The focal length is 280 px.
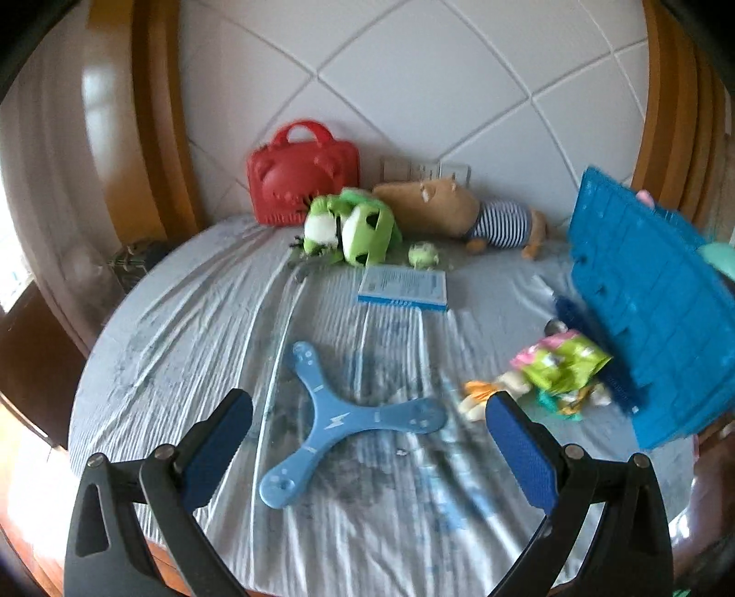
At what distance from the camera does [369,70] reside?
526mm

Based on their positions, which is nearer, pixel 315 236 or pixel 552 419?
pixel 552 419

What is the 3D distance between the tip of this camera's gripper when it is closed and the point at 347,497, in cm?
24.1

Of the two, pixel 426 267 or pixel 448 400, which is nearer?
pixel 448 400

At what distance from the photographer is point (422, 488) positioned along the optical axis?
0.289 metres

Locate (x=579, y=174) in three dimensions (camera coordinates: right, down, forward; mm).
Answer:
(664, -425, 623)

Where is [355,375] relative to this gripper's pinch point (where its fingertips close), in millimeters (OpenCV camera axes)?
(-16, 62, 281)

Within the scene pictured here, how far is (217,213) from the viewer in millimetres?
827

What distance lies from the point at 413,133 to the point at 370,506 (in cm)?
80.0

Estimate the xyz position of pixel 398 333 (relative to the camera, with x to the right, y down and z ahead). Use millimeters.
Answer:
(52, 38, 472)

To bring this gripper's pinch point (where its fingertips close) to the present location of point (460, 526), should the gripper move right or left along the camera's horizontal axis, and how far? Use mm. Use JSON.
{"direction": "right", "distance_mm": 110}

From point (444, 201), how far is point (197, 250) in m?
0.656

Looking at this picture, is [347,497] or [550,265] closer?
[347,497]

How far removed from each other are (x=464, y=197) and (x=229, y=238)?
2.046 ft

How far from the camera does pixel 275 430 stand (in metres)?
0.336

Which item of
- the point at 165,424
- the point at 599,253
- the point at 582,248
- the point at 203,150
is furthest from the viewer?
the point at 203,150

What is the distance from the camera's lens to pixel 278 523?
0.248 m

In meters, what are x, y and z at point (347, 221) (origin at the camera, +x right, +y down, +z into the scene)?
(-0.039, -0.183, 0.561)

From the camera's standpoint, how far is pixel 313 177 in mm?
607

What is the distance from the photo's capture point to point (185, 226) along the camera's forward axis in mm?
754

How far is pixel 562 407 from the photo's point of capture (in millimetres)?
333

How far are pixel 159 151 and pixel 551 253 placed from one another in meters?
1.203

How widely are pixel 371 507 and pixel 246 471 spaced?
0.161 m

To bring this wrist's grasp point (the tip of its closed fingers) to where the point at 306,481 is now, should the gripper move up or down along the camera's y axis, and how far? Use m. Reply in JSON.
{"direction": "down", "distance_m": 0.164}

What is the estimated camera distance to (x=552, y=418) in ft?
1.131

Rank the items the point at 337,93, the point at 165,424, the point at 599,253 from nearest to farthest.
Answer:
1. the point at 165,424
2. the point at 599,253
3. the point at 337,93

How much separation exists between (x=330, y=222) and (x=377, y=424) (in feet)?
1.345
